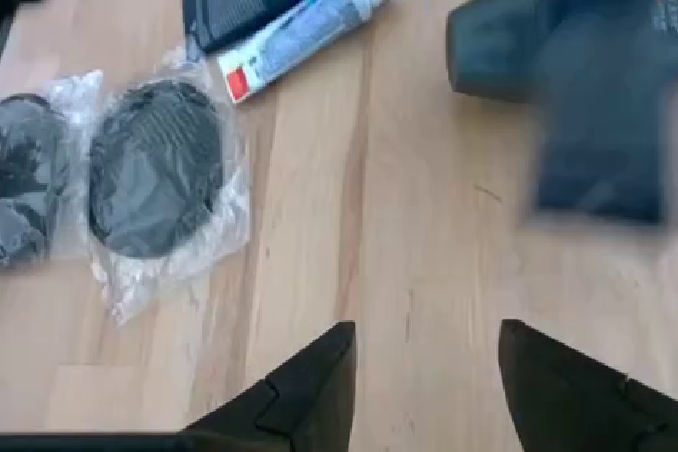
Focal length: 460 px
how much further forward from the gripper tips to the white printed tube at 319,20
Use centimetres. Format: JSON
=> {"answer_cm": 15.4}
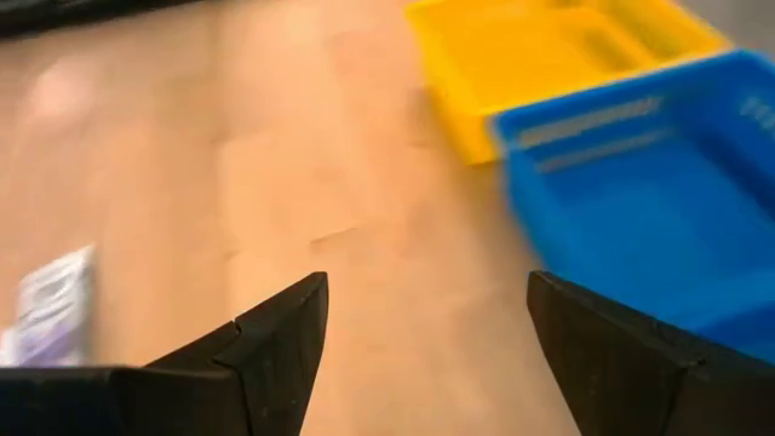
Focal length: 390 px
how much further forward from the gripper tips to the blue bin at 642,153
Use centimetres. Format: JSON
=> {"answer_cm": 14.5}
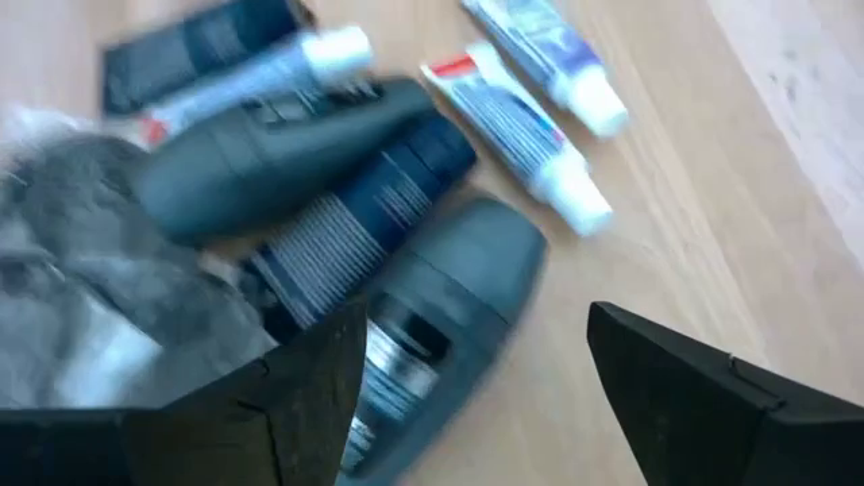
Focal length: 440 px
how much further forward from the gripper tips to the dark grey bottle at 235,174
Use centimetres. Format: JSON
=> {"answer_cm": 4.4}
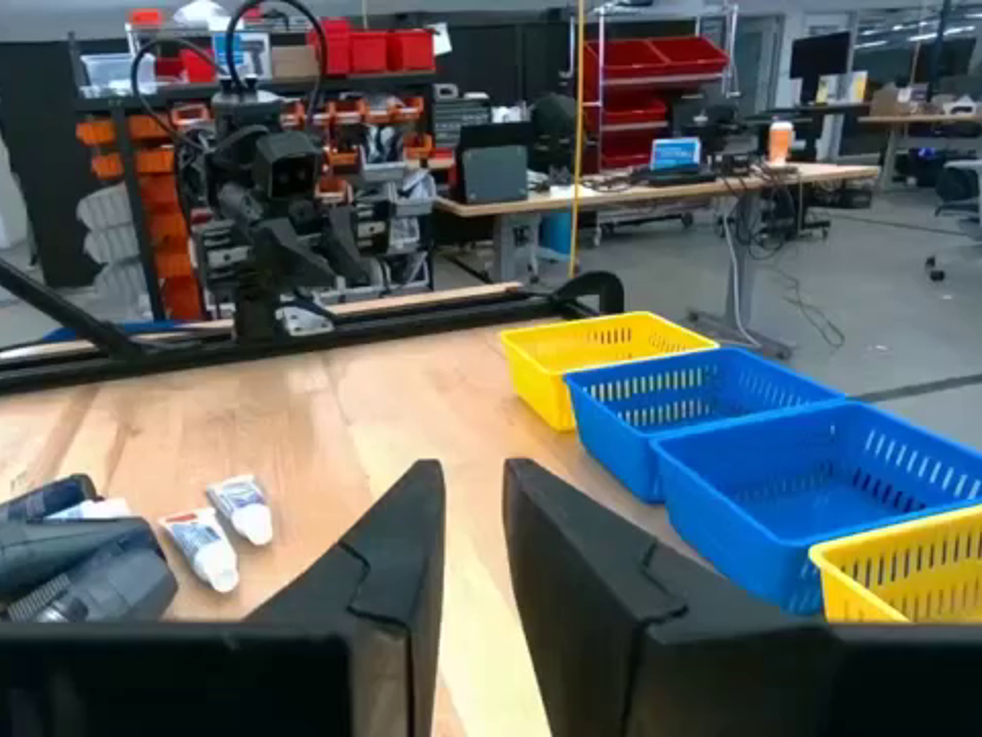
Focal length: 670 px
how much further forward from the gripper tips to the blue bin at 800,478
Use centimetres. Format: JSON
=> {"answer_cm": 27.2}
